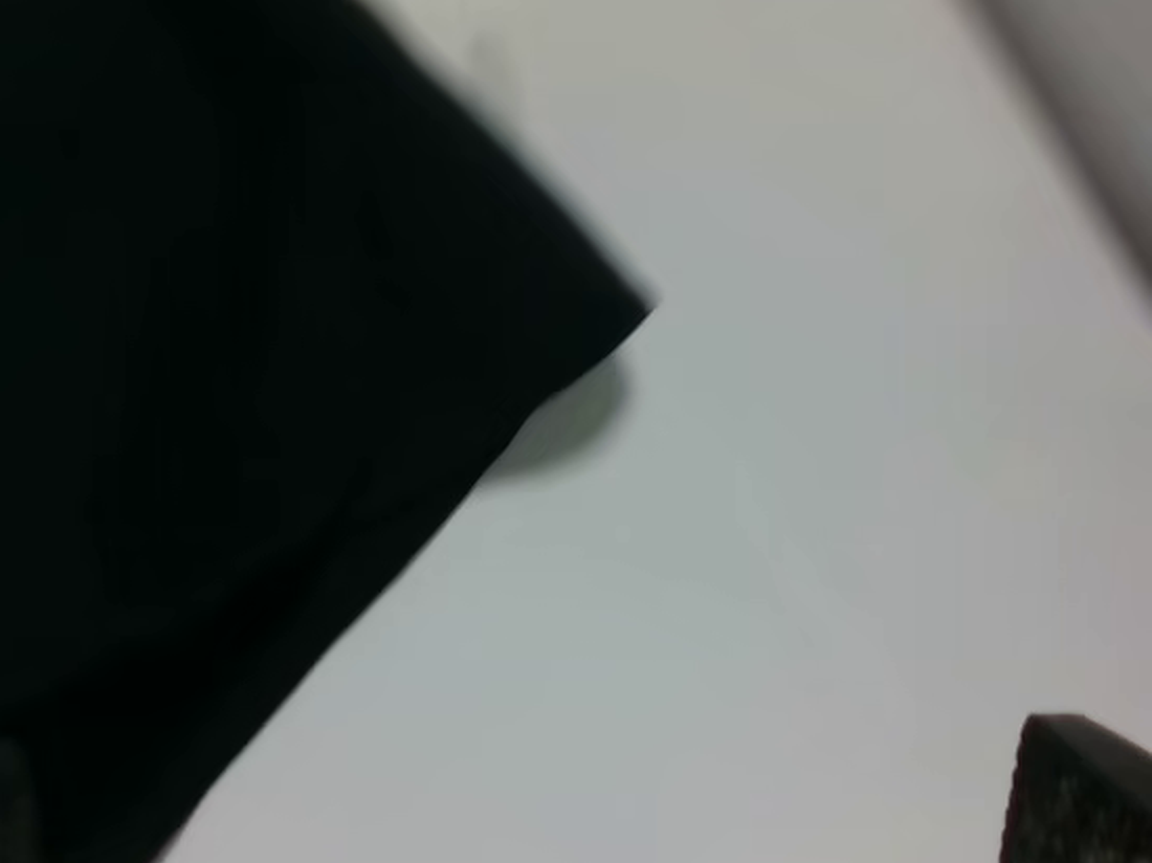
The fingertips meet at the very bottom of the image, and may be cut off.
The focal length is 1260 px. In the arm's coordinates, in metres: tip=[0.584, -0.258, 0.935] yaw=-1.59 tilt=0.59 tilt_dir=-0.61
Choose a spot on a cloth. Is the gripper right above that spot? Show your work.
Cloth: pixel (191, 304)
Spot straight below the gripper: (216, 703)
Offset right in the picture ≈ -0.007 m
Offset up in the picture ≈ 0.092 m
Picture right, in the arm's axes = (cos(yaw), sin(yaw)) = (cos(-1.59), sin(-1.59)) = (-0.019, -1.000)
Picture up, in the arm's axes = (-sin(yaw), cos(yaw)) = (1.000, -0.019)
Move = offset right × picture right + offset up × picture up = -0.007 × (-0.019, -1.000) + 0.092 × (1.000, -0.019) = (0.092, 0.005) m
Target = tip + move = (0.584, -0.258) + (0.092, 0.005) = (0.676, -0.253) m
Length of the move = √(0.092² + 0.005²) = 0.092 m
Lined up (within 0.02 m)? 0.092 ≥ 0.02, so no
